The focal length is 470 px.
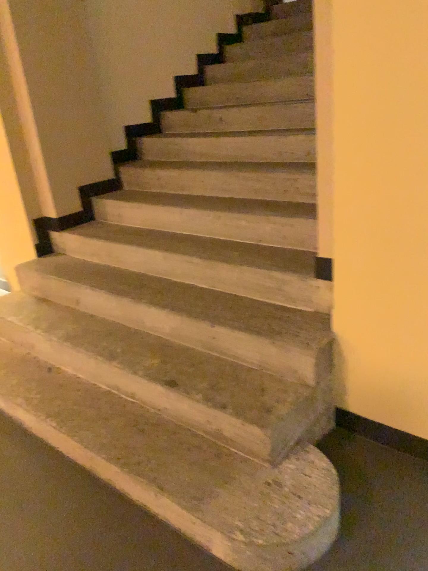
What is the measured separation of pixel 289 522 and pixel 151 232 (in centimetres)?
185

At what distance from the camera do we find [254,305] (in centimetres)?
215

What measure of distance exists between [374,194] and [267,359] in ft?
2.48

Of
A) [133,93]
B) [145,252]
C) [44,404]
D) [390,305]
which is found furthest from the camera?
[133,93]

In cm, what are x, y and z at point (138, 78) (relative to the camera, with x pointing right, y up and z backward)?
(-57, 154, -362)

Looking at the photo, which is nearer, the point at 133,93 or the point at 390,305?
the point at 390,305

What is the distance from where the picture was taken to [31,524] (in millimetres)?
1710

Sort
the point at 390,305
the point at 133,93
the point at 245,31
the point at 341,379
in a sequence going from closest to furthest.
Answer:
the point at 390,305
the point at 341,379
the point at 133,93
the point at 245,31

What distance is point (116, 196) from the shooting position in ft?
10.9

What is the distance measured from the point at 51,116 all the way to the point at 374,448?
2603 mm

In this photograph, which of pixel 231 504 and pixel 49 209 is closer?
pixel 231 504

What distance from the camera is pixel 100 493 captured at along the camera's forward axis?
1.81 metres

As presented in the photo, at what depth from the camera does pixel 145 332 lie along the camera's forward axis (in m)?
2.34

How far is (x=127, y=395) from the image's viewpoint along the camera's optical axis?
2109mm

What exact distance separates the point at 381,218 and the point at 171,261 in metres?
1.22

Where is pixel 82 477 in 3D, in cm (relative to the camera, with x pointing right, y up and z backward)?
(-52, -79, -190)

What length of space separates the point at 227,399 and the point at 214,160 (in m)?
1.84

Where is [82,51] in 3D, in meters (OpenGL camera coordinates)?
(-0.85, 1.48, -3.09)

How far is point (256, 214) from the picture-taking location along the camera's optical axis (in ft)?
8.59

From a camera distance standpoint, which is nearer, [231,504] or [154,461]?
[231,504]

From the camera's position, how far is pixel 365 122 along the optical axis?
150 centimetres

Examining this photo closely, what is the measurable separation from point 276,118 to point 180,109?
1005 millimetres

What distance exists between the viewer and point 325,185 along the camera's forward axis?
1.76 meters
